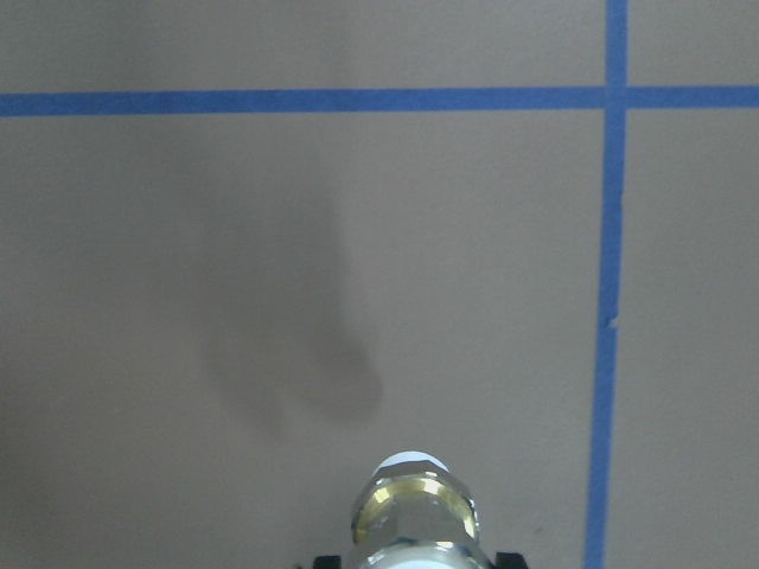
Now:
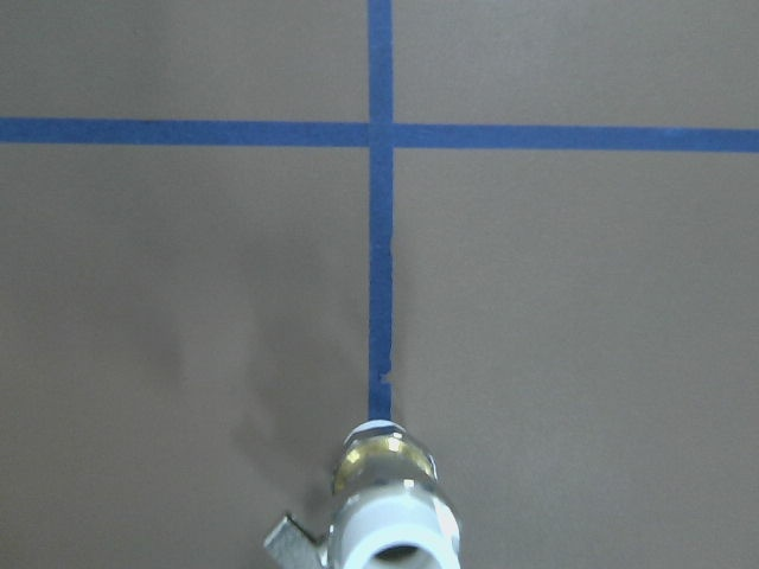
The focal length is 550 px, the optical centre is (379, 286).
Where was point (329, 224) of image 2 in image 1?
[560, 191]
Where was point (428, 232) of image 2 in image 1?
[661, 198]
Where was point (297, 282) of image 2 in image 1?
[526, 251]
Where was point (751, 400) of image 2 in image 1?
out of view
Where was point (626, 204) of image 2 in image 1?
out of view
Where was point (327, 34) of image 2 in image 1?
out of view
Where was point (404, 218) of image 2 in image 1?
[637, 183]
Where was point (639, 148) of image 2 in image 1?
out of view
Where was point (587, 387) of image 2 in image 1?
out of view
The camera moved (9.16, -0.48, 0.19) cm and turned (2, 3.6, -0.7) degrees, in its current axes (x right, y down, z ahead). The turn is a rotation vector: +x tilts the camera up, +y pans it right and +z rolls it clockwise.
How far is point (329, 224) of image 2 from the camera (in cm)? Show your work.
In image 1: (560, 191)
Lens distortion: small
With the camera's turn undone = (560, 191) rotated by (-2, -3.6, 0.7) degrees = (523, 214)
Disparity in x = 523 - 329 = 194 px
Pixels from centre = 523 - 379 = 144 px
Depth = (focal length · move right - pixels from centre · move ahead) / disparity = (550 · 9.16 - 144 · 0.19) / 194 = (5038 - 27.36) / 194 = 5010.64 / 194 = 25.8 cm
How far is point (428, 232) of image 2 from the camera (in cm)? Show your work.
In image 1: (661, 198)
Lens distortion: small
With the camera's turn undone = (661, 198) rotated by (-2, -3.6, 0.7) degrees = (618, 223)
Disparity in x = 618 - 428 = 190 px
Pixels from centre = 618 - 379 = 239 px
Depth = (focal length · move right - pixels from centre · move ahead) / disparity = (550 · 9.16 - 239 · 0.19) / 190 = (5038 - 45.41) / 190 = 4992.59 / 190 = 26.3 cm
